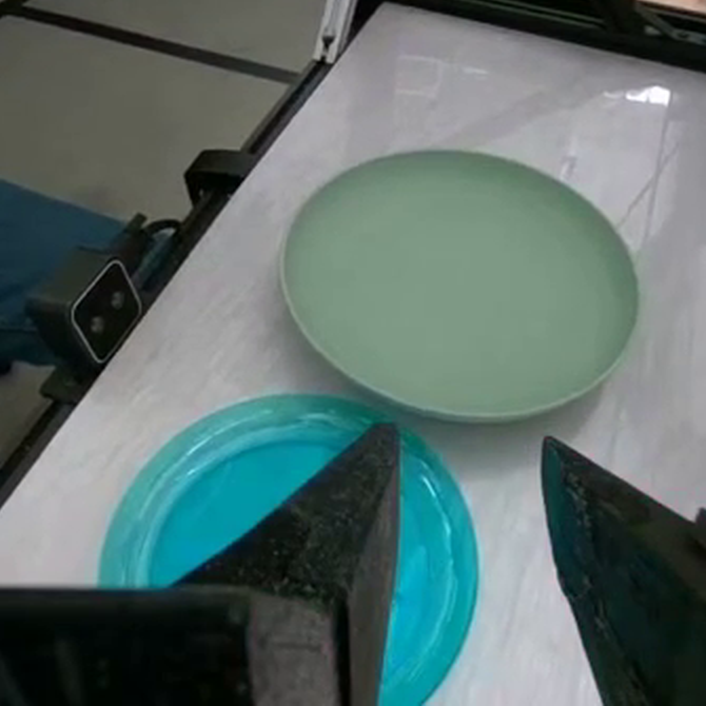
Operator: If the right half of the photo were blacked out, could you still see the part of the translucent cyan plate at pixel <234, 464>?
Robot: Yes
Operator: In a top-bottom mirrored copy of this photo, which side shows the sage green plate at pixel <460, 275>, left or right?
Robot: Right
